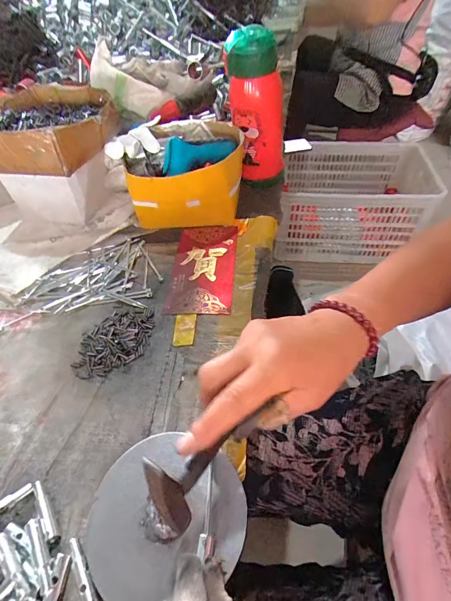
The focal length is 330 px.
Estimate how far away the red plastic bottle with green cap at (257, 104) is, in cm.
50.8
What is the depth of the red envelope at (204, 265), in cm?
46.3
